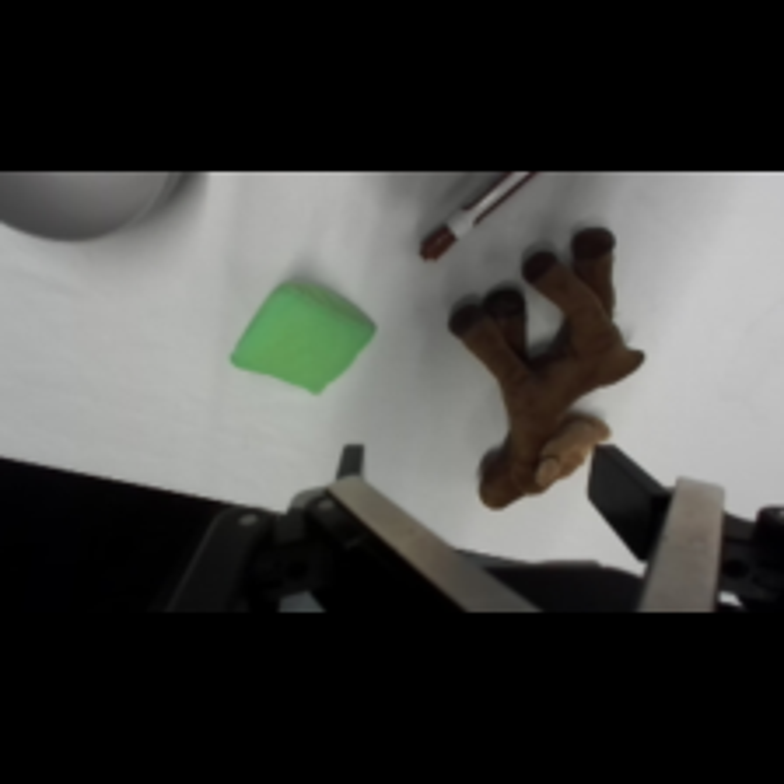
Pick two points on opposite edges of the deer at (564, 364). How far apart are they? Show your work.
Real span ~ 11.7 cm
Edge pixels: (494, 377), (642, 350)
Apparent span = sqrt((642 - 494)**2 + (377 - 350)**2) = 150 px
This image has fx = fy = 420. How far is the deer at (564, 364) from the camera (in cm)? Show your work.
Depth = focal length * real span / apparent span = 420 * 11.7 / 150 = 32.8 cm
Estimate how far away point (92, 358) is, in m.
0.383
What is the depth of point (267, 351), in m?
0.318
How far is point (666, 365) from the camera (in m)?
0.378
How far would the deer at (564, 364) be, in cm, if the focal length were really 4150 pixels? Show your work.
Depth = focal length * real span / apparent span = 4150 * 11.7 / 150 = 323.7 cm
